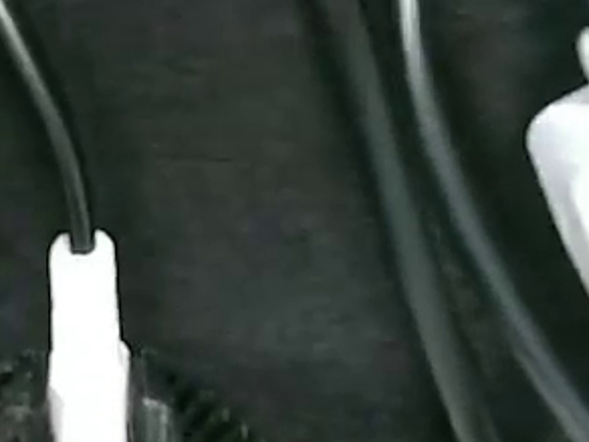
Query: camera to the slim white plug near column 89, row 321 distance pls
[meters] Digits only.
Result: 0.113
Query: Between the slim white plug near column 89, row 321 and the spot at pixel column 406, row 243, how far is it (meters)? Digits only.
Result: 0.042
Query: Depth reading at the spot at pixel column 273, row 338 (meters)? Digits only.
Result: 0.129
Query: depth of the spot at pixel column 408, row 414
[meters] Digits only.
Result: 0.136
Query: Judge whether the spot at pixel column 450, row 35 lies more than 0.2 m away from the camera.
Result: nope
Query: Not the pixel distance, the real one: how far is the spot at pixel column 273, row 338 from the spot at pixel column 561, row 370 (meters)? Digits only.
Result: 0.037
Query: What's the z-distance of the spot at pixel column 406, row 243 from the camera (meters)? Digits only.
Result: 0.123
